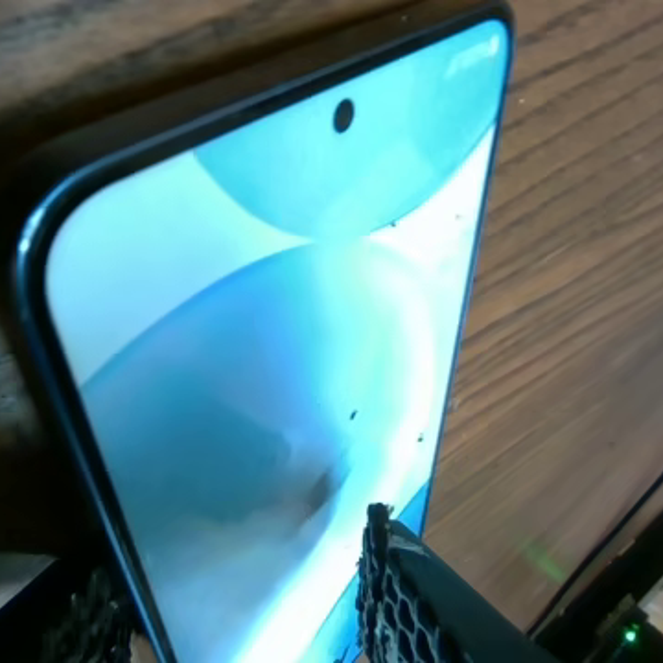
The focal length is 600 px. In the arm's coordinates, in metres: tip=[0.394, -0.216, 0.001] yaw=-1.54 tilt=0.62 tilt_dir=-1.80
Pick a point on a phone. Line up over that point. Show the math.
Phone: at (242, 232)
Going straight down, the gripper lands at: (248, 544)
Offset right in the image ≈ -0.001 m
Offset up in the image ≈ 0.055 m
Image right, in the arm's axes = (cos(yaw), sin(yaw)) = (cos(-1.54), sin(-1.54)) = (0.031, -1.000)
Image up, in the arm's axes = (-sin(yaw), cos(yaw)) = (1.000, 0.031)
Move = offset right * image right + offset up * image up = -0.001 * (0.031, -1.000) + 0.055 * (1.000, 0.031) = (0.055, 0.003) m
New position = tip + move = (0.394, -0.216) + (0.055, 0.003) = (0.449, -0.213) m
Length of the move = sqrt(0.055^2 + 0.003^2) = 0.055 m
Already lined up (within 0.02 m)? 0.055 >= 0.02, so no
